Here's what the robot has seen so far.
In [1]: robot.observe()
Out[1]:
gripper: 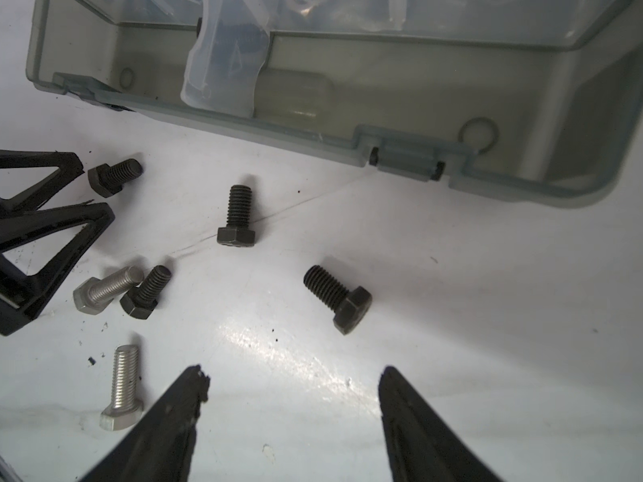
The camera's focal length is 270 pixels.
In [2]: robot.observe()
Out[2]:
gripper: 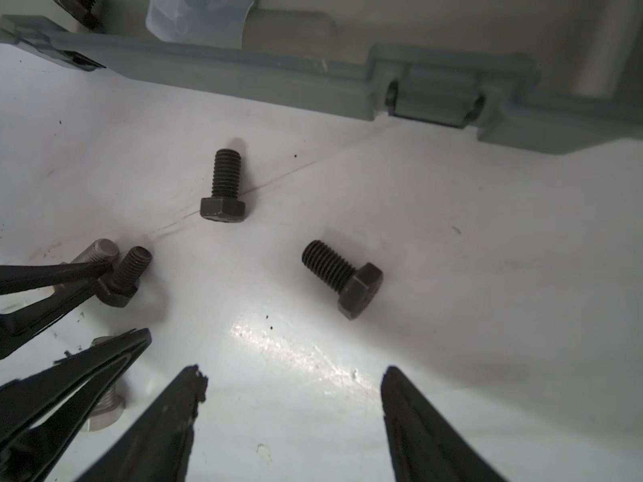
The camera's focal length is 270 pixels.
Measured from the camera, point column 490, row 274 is 0.12 metres away.
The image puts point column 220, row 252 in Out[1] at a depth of 0.17 metres.
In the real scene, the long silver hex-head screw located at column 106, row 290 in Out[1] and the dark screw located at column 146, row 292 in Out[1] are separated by 0.04 metres, point to point.
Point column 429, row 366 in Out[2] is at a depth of 0.13 metres.
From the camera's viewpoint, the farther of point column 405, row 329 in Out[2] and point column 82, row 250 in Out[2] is point column 82, row 250 in Out[2].
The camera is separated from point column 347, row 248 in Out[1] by 0.15 metres.
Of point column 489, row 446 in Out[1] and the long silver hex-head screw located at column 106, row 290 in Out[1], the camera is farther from the long silver hex-head screw located at column 106, row 290 in Out[1].
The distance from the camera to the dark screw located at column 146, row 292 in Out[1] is 0.17 metres.
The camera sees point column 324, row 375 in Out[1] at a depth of 0.16 metres.
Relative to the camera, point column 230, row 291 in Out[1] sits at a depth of 0.17 metres.
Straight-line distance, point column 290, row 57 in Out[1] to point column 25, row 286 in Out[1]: 0.21 metres.
